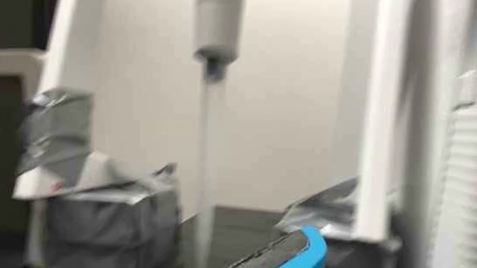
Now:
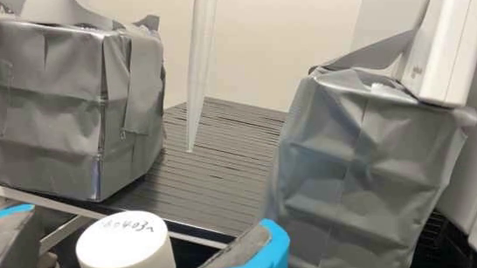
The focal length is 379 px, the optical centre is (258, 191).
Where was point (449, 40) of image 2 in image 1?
[366, 200]
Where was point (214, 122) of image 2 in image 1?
[223, 232]
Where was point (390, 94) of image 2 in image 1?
[339, 232]
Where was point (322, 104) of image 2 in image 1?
hidden
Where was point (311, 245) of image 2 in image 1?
out of view
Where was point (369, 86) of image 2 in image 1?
[322, 228]
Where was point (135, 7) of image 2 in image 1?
[154, 139]
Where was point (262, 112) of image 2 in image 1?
[265, 215]
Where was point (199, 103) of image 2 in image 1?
[205, 247]
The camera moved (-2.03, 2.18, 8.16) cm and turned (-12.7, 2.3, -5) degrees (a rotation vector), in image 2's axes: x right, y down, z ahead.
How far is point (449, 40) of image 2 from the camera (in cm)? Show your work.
Same point in image 1: (366, 200)
Lens distortion: small
With the camera's turn undone = (366, 200) rotated by (12.7, -2.3, 5) degrees = (354, 124)
Disparity in x = 354 − 449 = -95 px
Pixels from centre = 354 − 258 = 96 px
Depth = (focal length × move right − pixels from centre × move ahead) ÷ disparity = (379 × (-2.03) − 96 × 8.16) ÷ (-95) = (-769.37 − 783.36) ÷ (-95) = -1552.73 ÷ (-95) = 16.3 cm
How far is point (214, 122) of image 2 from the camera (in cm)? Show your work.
Same point in image 1: (223, 232)
Lens distortion: small
With the camera's turn undone = (223, 232) rotated by (12.7, -2.3, 5) degrees = (208, 144)
Disparity in y = 144 − 122 = 22 px
Pixels from centre = 144 − 191 = -47 px
Depth = (focal length × move down − pixels from centre × move ahead) ÷ disparity = (379 × 2.18 − (-47) × 8.16) ÷ 22 = (826.22 − (-383.52)) ÷ 22 = 1209.74 ÷ 22 = 55.0 cm
